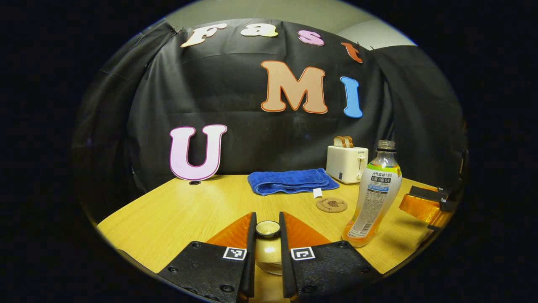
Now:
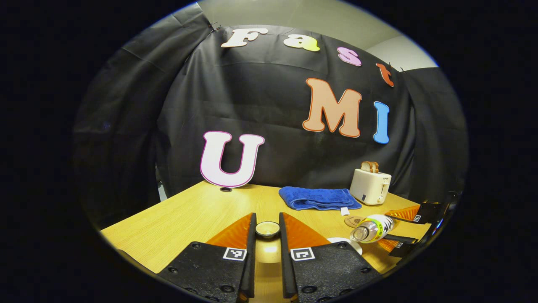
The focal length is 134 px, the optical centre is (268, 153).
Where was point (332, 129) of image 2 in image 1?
[294, 107]
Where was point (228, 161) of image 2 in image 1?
[195, 155]
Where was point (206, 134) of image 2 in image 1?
[172, 132]
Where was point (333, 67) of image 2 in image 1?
[292, 49]
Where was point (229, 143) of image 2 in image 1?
[193, 136]
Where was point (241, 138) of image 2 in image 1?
[204, 129]
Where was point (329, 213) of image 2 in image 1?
[299, 196]
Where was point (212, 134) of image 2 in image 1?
[177, 131]
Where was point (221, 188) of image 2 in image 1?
[190, 182]
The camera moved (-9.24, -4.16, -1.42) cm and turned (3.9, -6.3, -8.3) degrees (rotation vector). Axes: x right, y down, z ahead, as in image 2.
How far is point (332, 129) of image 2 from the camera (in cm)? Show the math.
Match in image 1: (294, 107)
Lens distortion: too large to triangulate
Depth ≈ 60.0 cm
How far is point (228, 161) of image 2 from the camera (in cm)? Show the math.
Match in image 1: (195, 155)
Lens distortion: too large to triangulate
Depth ≈ 65.9 cm
